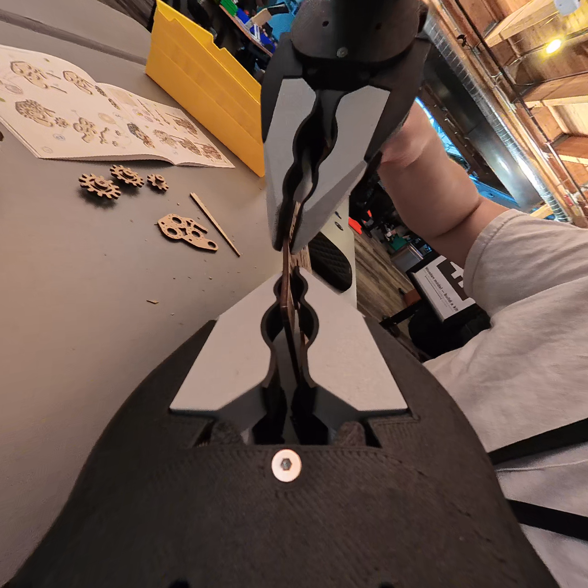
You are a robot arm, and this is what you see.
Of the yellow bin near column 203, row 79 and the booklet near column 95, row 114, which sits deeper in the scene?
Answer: the yellow bin
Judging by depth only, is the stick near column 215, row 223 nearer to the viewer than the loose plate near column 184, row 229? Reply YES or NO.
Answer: NO
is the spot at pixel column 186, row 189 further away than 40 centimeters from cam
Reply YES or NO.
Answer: NO
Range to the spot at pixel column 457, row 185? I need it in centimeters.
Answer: 31.6 centimeters
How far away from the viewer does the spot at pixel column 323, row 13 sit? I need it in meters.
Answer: 0.145 meters
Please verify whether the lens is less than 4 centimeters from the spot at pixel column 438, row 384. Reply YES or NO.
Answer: NO
